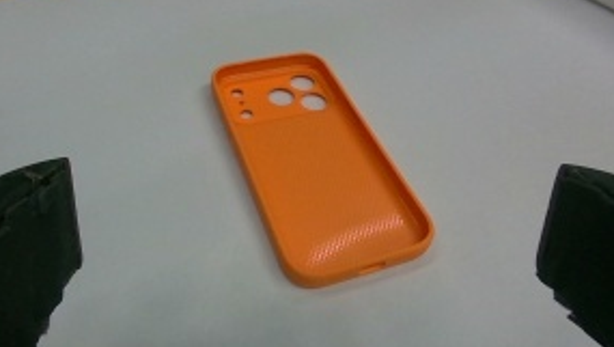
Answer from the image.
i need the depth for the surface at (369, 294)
about 211 millimeters
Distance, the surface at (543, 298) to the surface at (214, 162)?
about 171 millimeters
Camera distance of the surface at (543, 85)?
about 332 millimeters
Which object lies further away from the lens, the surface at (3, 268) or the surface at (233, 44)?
the surface at (233, 44)
